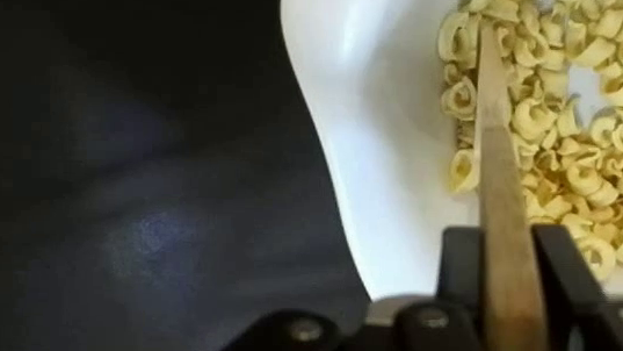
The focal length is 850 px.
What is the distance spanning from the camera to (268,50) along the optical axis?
44.2 cm

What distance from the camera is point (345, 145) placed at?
293mm

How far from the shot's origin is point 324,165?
46.1 centimetres

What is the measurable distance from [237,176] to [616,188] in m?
0.20

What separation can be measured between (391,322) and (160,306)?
0.38m

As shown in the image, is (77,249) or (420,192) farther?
(77,249)

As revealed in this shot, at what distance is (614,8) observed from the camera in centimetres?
41.7

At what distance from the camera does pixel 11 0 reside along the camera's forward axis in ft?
1.43

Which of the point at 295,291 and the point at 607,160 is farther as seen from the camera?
the point at 295,291

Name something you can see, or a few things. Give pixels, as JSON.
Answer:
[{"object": "utensil", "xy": [505, 194]}]

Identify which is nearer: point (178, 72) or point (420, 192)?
point (420, 192)

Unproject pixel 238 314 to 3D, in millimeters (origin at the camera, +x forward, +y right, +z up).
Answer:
(491, -42, -80)

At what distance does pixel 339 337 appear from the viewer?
0.12 meters

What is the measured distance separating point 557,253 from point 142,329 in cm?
37.9

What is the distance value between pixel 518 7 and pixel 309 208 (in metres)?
0.15

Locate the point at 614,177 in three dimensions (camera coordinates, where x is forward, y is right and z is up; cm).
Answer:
(43.3, 15.6, -0.1)

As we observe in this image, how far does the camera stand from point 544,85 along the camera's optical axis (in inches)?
16.45

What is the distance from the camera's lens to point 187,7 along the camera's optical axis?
435mm
